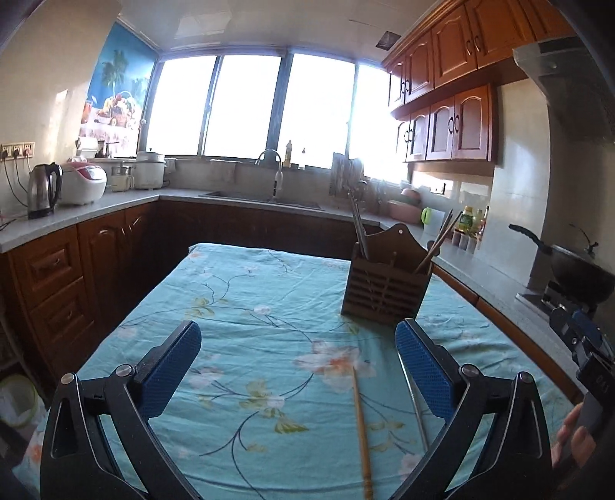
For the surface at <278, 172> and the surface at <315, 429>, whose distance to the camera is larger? The surface at <278, 172>
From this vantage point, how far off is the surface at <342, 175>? 1.67 metres
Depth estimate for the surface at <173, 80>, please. 1.68 metres
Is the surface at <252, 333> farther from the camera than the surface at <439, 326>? No
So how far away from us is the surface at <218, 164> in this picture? 1.80 metres
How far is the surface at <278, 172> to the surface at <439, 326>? 1.56 metres
